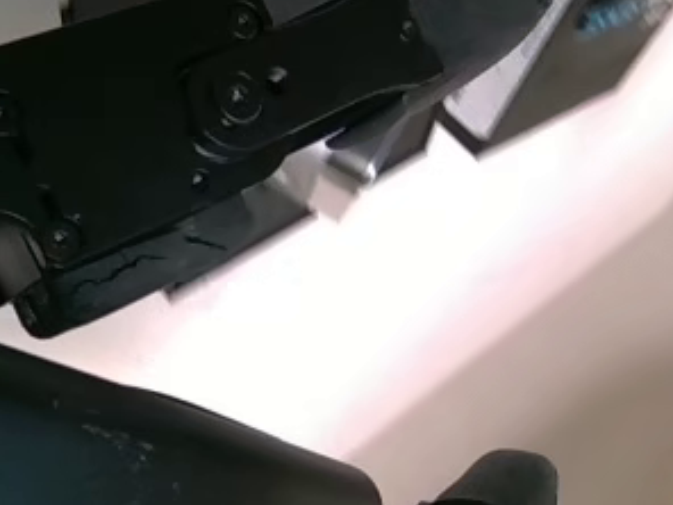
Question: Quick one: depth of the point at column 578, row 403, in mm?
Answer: 1049 millimeters.

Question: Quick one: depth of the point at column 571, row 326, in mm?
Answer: 1101 millimeters.

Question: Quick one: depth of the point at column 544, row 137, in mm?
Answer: 459 millimeters.

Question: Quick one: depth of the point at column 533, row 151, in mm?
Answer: 463 millimeters.

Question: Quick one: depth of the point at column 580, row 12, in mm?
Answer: 255 millimeters.

